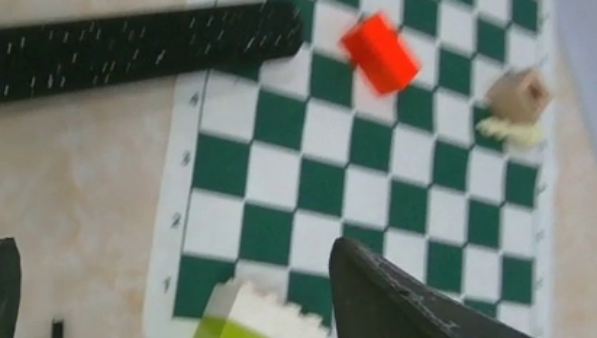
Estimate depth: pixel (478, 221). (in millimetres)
497 millimetres
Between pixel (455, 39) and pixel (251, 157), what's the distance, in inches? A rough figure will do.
8 inches
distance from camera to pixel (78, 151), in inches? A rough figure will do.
13 inches
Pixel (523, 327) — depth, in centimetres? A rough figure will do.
51 centimetres
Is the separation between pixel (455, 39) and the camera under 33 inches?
yep
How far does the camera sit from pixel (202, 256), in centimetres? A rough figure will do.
37 centimetres
